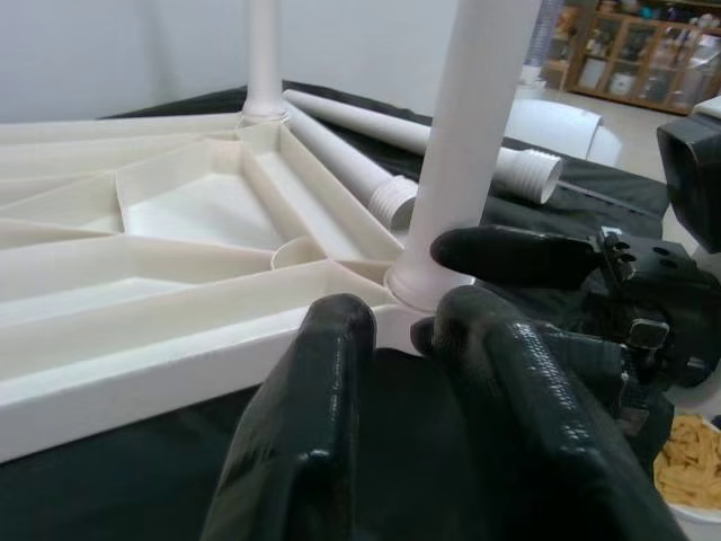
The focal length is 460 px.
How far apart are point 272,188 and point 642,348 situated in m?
0.245

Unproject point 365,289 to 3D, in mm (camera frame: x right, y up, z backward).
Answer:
(0, -10, -235)

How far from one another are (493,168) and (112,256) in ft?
0.642

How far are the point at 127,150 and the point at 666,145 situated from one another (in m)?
0.318

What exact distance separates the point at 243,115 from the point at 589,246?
0.296 meters

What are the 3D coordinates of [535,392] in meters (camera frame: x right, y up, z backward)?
(0.022, -0.016, -0.061)

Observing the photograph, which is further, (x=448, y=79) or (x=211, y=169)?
(x=211, y=169)

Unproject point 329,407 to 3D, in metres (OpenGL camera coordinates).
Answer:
(-0.005, -0.018, -0.060)

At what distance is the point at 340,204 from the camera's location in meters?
0.298

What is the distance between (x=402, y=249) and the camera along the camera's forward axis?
248mm

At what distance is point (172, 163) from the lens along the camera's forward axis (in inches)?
13.21

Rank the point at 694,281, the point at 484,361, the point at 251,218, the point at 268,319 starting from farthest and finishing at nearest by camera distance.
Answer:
1. the point at 251,218
2. the point at 268,319
3. the point at 694,281
4. the point at 484,361

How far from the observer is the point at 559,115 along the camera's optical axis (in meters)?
0.885

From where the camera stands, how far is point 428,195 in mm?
205

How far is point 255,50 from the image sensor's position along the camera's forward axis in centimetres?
34.6

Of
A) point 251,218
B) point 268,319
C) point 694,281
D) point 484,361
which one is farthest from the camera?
point 251,218

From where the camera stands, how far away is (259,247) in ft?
0.945

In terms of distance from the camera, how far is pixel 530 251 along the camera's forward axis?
0.648ft

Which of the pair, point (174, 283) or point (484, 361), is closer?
point (484, 361)

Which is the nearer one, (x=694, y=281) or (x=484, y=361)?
(x=484, y=361)

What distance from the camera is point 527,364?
65mm

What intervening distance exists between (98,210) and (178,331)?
0.150 m

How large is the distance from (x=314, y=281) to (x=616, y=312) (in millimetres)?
137
